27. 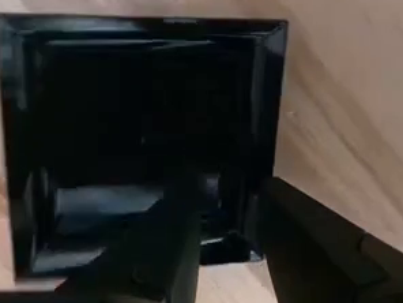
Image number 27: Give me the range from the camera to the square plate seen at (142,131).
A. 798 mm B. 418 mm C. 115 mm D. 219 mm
C
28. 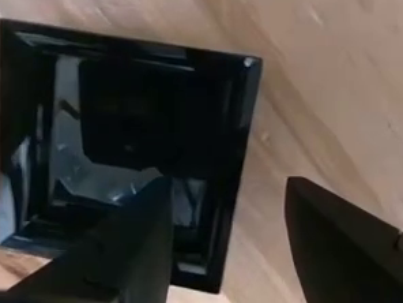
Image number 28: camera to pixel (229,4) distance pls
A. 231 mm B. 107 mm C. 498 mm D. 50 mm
B
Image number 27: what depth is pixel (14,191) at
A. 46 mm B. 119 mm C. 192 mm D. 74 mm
B
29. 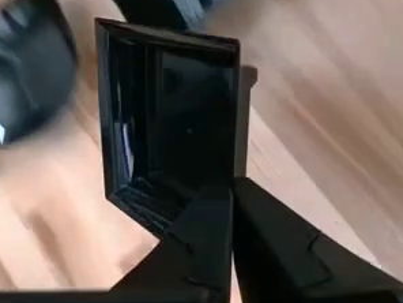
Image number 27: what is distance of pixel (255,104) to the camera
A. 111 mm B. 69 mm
A
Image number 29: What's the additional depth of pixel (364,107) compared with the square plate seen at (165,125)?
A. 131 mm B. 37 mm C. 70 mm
C
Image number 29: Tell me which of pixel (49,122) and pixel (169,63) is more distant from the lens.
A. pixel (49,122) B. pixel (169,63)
A
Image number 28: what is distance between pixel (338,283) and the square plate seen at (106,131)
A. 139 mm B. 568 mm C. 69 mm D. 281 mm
C
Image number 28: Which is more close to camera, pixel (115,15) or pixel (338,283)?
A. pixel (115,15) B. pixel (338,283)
B
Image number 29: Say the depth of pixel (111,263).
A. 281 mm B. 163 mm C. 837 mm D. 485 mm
A
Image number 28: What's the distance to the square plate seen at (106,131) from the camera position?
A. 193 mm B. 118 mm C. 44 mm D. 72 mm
B
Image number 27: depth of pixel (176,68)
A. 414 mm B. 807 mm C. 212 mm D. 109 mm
D
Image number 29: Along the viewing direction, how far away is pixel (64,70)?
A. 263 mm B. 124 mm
A
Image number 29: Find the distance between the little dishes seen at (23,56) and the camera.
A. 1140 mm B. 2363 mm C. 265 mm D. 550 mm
C
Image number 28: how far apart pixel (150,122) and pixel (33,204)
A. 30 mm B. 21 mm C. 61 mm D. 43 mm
D
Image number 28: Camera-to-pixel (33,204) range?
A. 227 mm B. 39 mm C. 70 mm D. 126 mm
D
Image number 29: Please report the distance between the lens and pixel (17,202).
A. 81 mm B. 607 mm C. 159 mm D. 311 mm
D
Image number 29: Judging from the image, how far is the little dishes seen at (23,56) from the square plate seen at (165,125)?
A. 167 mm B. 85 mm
A
